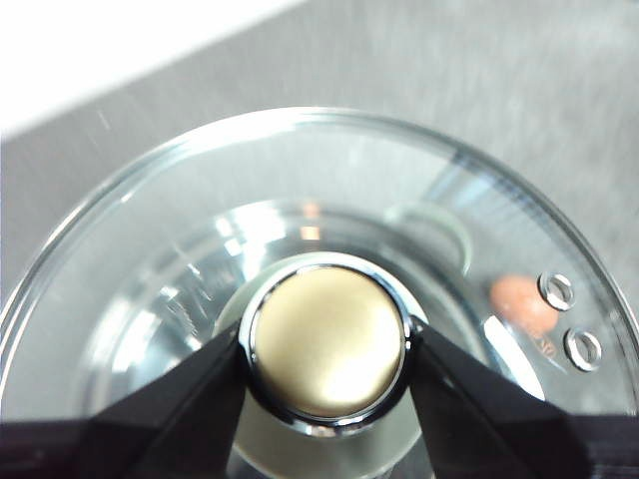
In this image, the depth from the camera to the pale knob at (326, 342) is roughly 10.5 centimeters.
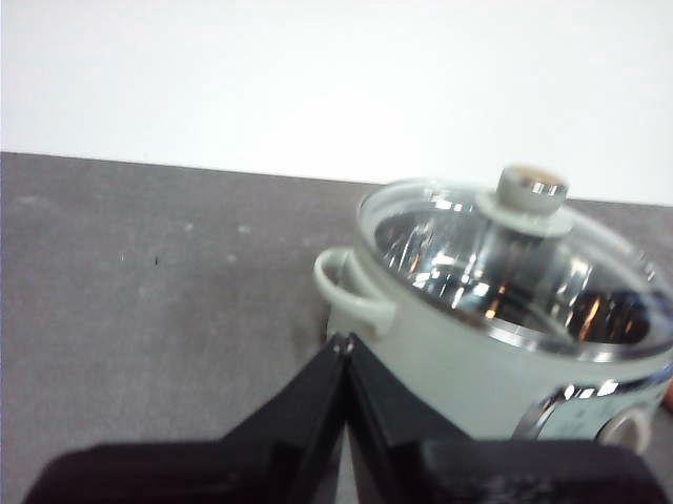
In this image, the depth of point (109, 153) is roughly 72.4 centimeters.
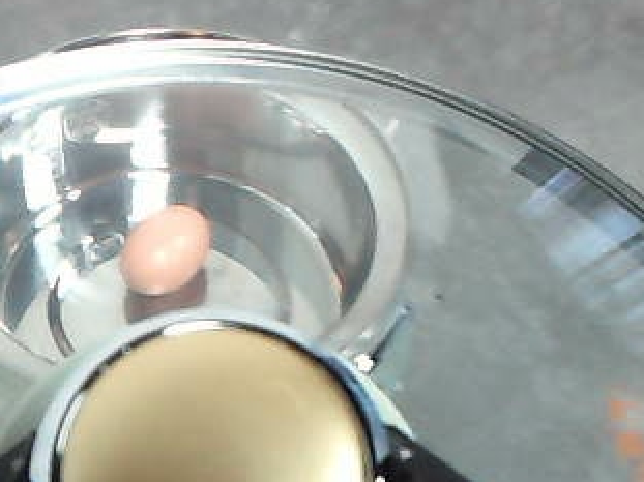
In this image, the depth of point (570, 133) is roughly 69.0 centimeters.
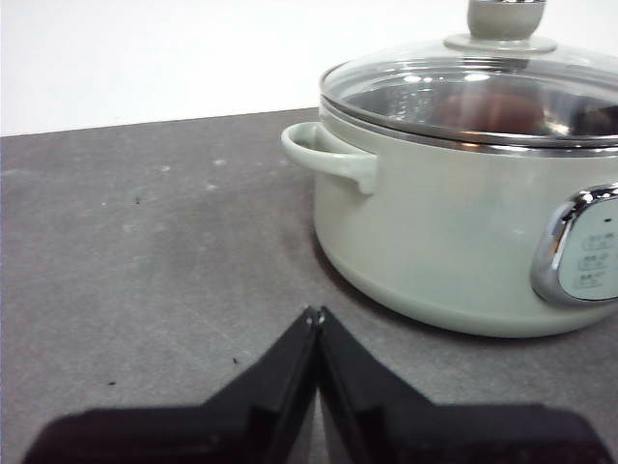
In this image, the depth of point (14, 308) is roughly 31.8 centimeters.
